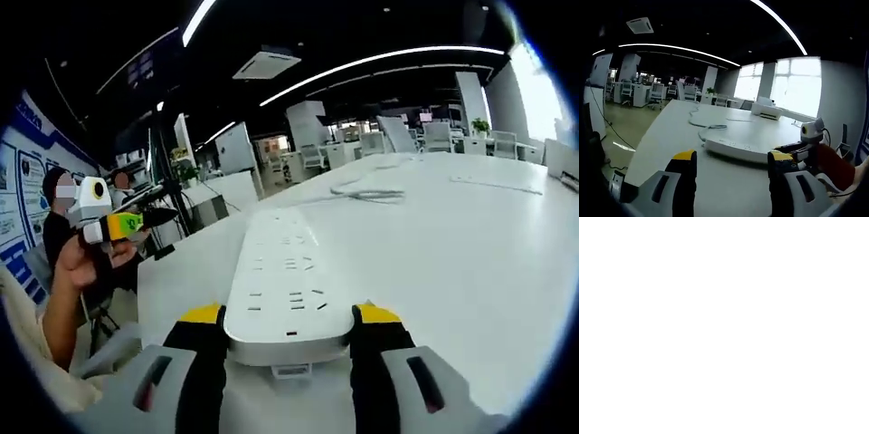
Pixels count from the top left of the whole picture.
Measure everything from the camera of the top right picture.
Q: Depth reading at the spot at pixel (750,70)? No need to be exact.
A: 4.2m.
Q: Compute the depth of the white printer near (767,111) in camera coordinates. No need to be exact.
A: 1.2m.
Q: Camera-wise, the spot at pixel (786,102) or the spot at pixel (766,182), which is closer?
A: The spot at pixel (766,182).
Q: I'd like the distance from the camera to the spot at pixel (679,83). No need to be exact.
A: 1.2m.
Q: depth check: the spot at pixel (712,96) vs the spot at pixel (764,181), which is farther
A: The spot at pixel (712,96).
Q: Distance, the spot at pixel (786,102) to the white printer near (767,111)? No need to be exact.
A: 1.8m.
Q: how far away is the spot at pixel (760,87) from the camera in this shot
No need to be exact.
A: 3.5m.
